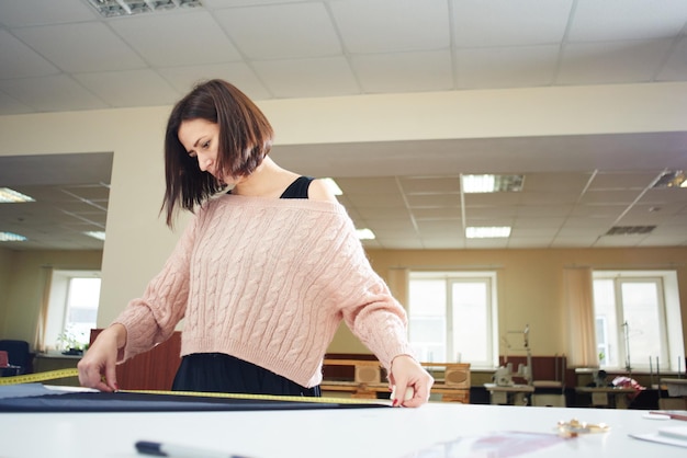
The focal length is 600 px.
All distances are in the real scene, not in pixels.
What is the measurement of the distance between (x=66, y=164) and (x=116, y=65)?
1.54m

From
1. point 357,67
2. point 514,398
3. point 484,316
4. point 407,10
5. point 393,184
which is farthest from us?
point 484,316

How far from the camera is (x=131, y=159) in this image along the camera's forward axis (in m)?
4.94

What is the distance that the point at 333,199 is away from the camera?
4.29 ft

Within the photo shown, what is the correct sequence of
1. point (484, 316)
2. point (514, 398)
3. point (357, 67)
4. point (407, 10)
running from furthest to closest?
point (484, 316) > point (514, 398) > point (357, 67) > point (407, 10)

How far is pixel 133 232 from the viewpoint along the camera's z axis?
15.7 ft

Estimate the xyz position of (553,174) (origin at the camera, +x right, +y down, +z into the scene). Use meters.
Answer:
(2.30, -0.59, 6.61)

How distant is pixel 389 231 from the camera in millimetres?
9688

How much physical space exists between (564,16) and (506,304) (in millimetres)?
8051

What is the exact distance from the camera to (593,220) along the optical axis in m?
8.62

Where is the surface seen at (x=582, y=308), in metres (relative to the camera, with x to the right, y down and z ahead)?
(4.14, 1.38, 10.48)

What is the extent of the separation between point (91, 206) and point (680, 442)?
8.67 meters

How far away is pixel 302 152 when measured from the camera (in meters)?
4.82

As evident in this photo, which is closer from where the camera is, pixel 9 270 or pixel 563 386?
pixel 563 386

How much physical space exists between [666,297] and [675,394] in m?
4.25

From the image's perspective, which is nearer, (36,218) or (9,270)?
(36,218)

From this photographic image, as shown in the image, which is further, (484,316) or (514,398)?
(484,316)

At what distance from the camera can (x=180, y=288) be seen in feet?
4.27

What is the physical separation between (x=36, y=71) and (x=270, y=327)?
160 inches

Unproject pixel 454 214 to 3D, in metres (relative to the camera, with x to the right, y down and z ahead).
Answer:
(1.56, -0.21, 8.45)

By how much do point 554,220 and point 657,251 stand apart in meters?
3.09

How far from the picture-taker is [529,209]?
8125 mm

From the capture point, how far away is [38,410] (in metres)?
0.78
